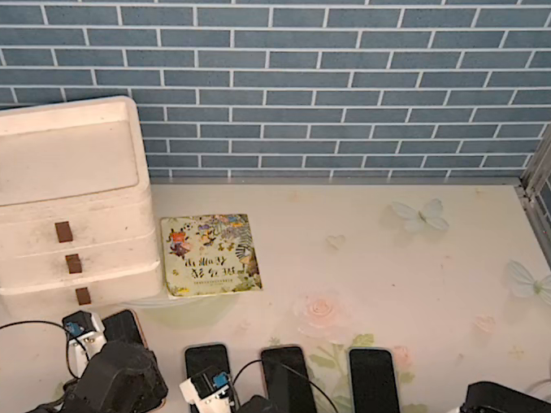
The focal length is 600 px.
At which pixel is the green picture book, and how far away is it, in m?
(210, 254), 1.114 m
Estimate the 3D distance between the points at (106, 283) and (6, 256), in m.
0.164
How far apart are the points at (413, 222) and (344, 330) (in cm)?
29.9
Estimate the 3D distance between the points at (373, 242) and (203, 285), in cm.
33.9
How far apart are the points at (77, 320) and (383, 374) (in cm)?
49.7
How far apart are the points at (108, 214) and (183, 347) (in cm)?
26.0
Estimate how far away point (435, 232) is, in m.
1.162
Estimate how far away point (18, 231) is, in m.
0.868
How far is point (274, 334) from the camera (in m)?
1.010
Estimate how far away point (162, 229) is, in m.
1.140
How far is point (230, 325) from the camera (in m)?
1.018
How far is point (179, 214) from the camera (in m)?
1.159
